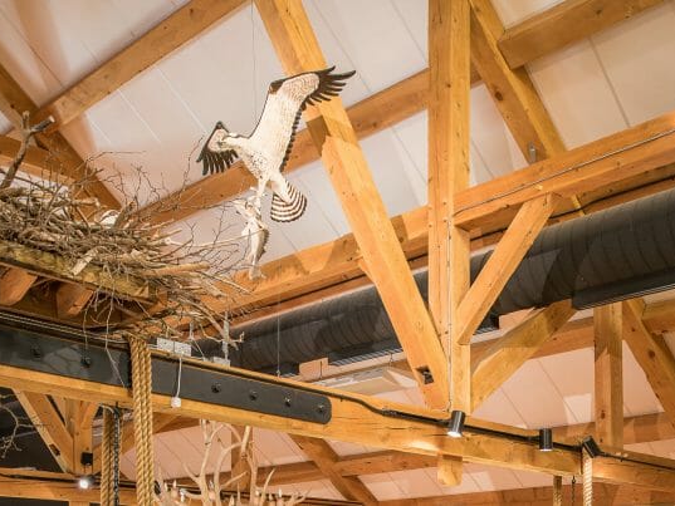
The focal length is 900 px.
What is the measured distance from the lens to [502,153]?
553 centimetres

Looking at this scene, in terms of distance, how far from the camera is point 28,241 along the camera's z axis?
2.30 metres

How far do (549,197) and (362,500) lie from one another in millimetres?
5643

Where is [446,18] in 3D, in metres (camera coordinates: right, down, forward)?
(0.58, -1.24, 4.73)

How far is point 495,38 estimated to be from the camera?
5.05 meters

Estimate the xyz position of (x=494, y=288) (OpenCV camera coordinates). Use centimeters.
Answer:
(76, 17, 434)

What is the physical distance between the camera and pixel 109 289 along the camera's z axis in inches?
96.3

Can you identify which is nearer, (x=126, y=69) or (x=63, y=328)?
(x=63, y=328)

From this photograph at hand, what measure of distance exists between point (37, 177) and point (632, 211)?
15.6 feet

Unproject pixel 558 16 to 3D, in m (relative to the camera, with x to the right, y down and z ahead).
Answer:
(1.18, -1.26, 4.77)

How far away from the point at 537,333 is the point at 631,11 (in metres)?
1.84

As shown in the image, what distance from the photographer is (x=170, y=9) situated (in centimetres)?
589

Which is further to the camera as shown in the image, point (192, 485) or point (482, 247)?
point (192, 485)

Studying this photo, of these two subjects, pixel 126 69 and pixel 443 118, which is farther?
pixel 126 69

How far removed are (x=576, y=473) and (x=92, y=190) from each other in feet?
13.9

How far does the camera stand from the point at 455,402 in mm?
4494

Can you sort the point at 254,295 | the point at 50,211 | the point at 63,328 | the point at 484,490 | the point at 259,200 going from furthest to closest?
the point at 484,490
the point at 254,295
the point at 259,200
the point at 63,328
the point at 50,211

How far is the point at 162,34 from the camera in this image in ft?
19.3

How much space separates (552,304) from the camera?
5.27 m

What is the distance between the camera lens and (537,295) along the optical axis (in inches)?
189

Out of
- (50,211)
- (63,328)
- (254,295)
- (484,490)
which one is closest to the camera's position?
(50,211)

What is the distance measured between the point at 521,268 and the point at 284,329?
81.2 inches

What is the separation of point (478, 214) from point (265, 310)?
3.35 m
